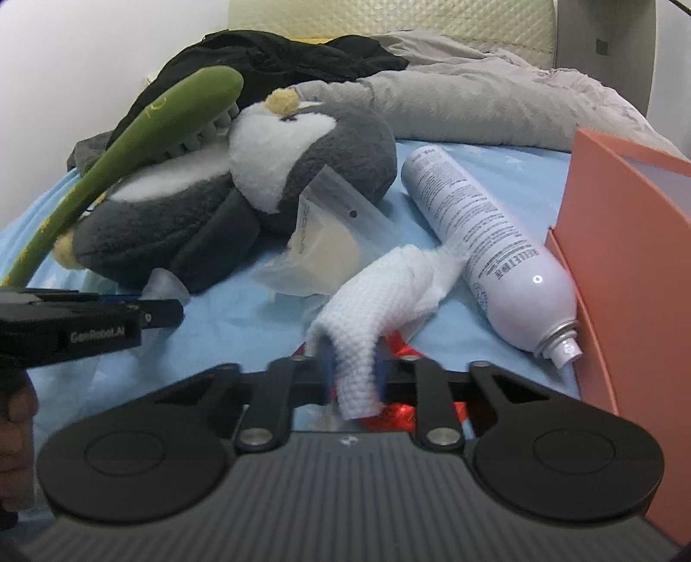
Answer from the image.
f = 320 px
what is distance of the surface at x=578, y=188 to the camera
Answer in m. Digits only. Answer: 0.173
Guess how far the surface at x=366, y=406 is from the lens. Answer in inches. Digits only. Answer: 4.6
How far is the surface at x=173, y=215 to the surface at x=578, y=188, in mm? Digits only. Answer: 286
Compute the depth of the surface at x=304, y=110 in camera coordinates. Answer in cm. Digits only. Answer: 24.3
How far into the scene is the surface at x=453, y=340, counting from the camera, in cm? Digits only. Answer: 18.6
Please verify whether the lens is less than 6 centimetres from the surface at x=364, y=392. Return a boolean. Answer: false
